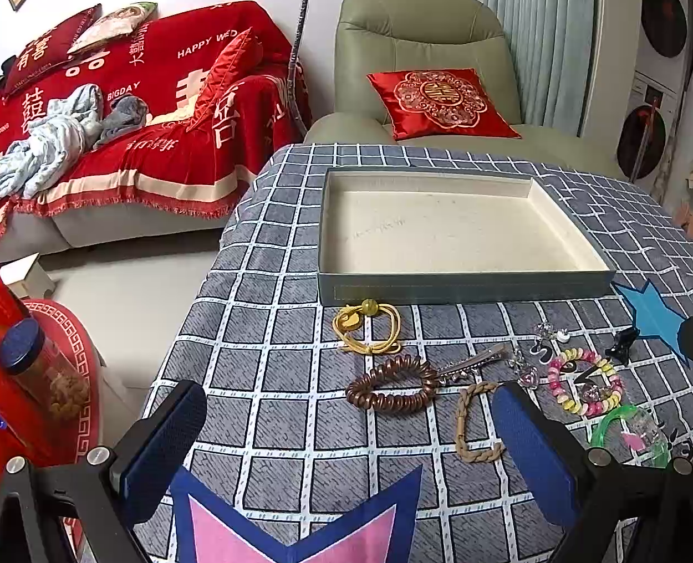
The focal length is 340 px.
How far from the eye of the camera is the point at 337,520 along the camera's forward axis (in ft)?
0.510

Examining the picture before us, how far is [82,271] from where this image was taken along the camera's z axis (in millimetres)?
1188

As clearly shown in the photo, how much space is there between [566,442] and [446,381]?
15.8 cm

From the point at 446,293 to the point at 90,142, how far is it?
1.430 metres

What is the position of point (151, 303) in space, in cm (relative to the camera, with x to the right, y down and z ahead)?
(-68.8, 7.8, 106.6)

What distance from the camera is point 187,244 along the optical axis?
1.300 m

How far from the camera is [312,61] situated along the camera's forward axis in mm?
1453

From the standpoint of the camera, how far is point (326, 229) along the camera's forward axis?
1.153 ft

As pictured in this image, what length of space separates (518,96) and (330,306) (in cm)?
145.5

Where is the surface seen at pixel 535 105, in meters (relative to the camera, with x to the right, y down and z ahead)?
(0.803, -0.751, 1.154)

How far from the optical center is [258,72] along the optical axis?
1.013 m

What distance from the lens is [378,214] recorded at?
15.13 inches

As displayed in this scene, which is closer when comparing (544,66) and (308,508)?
(308,508)

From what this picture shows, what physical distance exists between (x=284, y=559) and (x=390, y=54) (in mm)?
1415

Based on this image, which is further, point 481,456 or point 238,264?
point 238,264

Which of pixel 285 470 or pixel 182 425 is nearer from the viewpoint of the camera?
pixel 182 425

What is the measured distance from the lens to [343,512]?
0.159 metres

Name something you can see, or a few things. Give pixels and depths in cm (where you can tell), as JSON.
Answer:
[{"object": "empty cream-lined grey tray", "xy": [460, 288], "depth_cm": 26.8}, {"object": "brown coil bracelet", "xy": [391, 384]}, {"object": "pink-yellow bead bracelet", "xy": [585, 387]}, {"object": "jar", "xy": [39, 377]}, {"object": "silver hair clip", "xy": [472, 364], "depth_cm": 22.7}, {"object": "red-covered sofa", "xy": [168, 151], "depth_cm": 92.0}]
